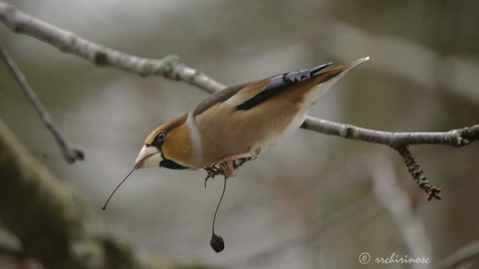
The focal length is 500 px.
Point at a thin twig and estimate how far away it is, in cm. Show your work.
Position in the image: (418, 173)
Edges: (399, 147), (438, 199)
Span in pixels = √((438 - 399)² + (199 - 147)²) = 65 px
Actual span ≈ 4.3 cm
Depth = focal length · actual span / span in pixels = 500 · 4.3 / 65 = 33.1 cm
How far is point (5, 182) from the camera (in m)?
0.429
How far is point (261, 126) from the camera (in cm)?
37.2
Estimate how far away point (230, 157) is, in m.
0.365
